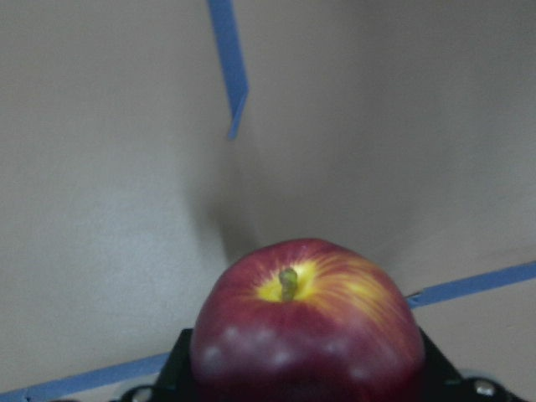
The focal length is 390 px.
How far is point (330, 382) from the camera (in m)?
0.112
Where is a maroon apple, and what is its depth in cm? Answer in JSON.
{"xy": [304, 322], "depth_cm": 11.7}
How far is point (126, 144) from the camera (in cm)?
17.1
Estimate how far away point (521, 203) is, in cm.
19.2
